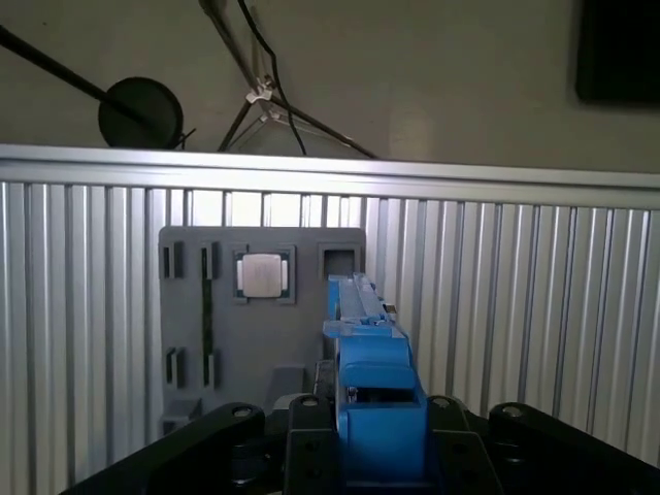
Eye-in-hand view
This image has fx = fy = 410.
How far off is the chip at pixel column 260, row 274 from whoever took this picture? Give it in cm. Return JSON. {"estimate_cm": 39.9}
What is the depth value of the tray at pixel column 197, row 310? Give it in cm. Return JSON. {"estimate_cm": 41.0}
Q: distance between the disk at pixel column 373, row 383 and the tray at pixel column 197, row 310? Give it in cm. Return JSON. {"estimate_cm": 33.0}
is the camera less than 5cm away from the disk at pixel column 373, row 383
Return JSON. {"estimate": false}
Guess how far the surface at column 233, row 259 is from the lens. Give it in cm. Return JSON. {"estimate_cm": 40.4}
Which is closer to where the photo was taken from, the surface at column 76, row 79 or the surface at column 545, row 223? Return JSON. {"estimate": "surface at column 545, row 223"}
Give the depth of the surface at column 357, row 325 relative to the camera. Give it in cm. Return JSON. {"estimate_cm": 13.9}
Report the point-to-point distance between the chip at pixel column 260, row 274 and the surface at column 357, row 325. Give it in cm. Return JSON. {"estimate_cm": 27.1}
